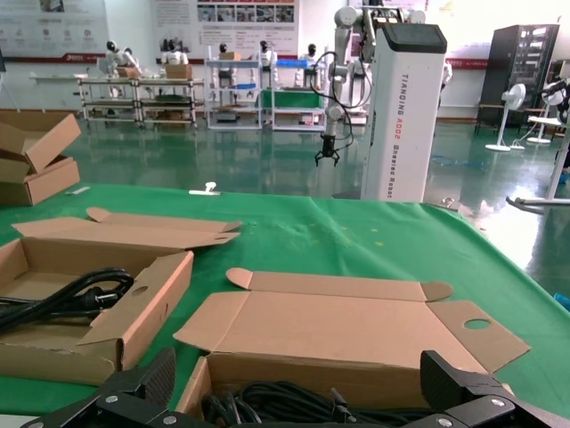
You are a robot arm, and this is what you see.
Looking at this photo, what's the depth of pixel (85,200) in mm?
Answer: ~772 millimeters
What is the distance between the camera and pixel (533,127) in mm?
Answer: ~4873 millimeters
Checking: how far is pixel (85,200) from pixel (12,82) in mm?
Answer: ~7067 millimeters
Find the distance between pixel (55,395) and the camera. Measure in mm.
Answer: ~316 millimeters
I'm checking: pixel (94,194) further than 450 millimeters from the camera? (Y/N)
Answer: Y
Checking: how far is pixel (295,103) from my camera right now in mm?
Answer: ~4835 millimeters
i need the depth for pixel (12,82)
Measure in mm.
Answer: ~5936 millimeters
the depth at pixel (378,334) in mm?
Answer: ~363 millimeters
